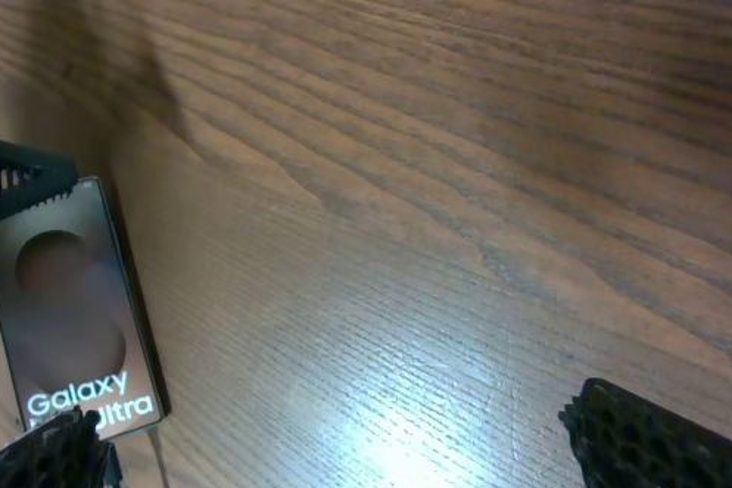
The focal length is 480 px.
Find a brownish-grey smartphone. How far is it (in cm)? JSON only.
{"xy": [61, 286], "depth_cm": 29.2}
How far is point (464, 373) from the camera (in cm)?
20.9
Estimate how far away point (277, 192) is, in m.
0.252
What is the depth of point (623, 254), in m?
0.179
